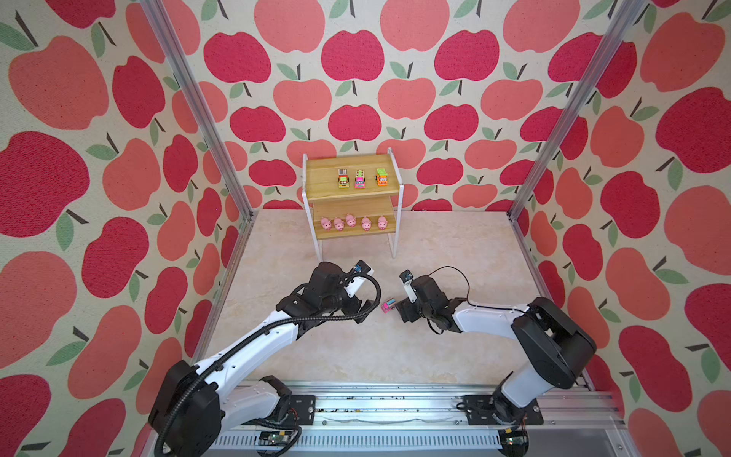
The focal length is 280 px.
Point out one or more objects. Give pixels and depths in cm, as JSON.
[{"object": "small pink toy car", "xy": [360, 183], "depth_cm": 82.1}, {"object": "brown toy block car", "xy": [343, 179], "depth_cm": 82.5}, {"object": "green orange toy truck", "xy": [381, 178], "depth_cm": 83.1}, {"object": "two-tier wooden shelf", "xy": [345, 198], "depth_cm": 81.6}]
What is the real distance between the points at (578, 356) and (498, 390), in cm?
26.0
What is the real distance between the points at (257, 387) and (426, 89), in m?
0.962
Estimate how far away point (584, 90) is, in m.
0.843
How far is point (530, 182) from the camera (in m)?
1.119
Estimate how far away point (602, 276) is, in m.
0.800
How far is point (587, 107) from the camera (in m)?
0.862
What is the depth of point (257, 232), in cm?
117.1
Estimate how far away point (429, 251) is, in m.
1.103
